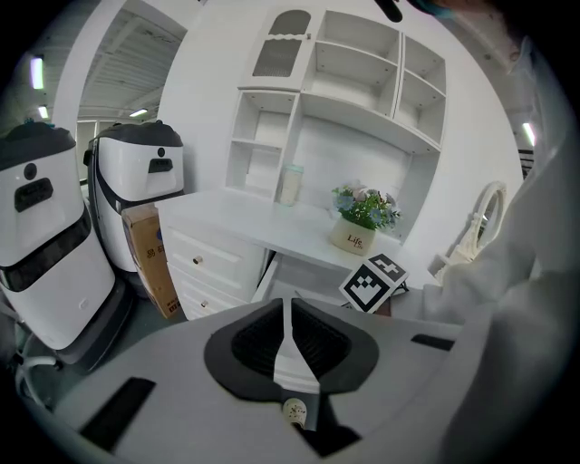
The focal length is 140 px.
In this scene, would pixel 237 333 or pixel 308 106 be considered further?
pixel 308 106

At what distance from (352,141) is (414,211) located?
19.75 inches

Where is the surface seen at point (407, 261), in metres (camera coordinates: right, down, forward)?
(0.453, 0.109, 0.415)

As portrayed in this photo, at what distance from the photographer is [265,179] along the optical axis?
2.697 feet

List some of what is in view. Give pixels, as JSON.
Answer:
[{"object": "cardboard box", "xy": [144, 245]}]

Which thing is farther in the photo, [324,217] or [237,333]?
[324,217]

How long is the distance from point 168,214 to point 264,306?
43.3cm

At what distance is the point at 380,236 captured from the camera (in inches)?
23.51

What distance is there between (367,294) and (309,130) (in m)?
0.837

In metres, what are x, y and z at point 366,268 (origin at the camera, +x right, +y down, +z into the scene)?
(0.118, 0.054, 0.185)

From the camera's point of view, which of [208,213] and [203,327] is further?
[208,213]

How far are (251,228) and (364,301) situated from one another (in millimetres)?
286

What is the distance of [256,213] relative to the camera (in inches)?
17.37

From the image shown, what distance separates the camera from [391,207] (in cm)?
28.5

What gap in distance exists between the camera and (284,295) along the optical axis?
1.090ft

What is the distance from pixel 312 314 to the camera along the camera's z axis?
0.257ft

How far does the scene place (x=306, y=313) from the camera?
0.083m

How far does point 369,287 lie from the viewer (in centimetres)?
17.3
